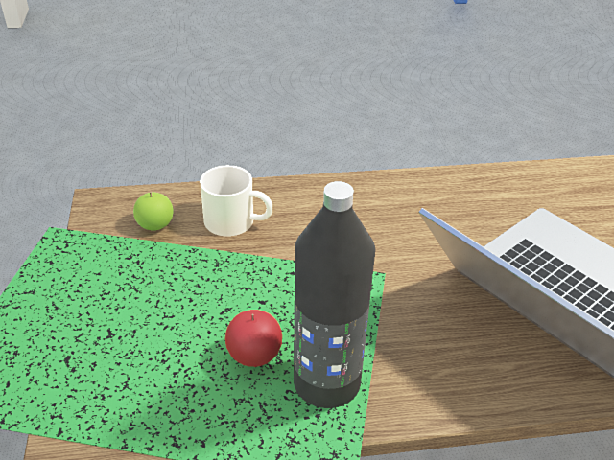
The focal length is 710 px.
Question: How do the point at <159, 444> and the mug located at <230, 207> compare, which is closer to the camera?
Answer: point at <159, 444>

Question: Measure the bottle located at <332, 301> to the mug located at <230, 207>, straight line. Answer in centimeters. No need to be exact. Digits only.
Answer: 38

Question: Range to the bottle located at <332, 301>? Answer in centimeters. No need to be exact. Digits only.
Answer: 77

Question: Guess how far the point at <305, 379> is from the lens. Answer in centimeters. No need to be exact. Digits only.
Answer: 87

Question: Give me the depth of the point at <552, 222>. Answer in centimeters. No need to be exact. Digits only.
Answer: 117

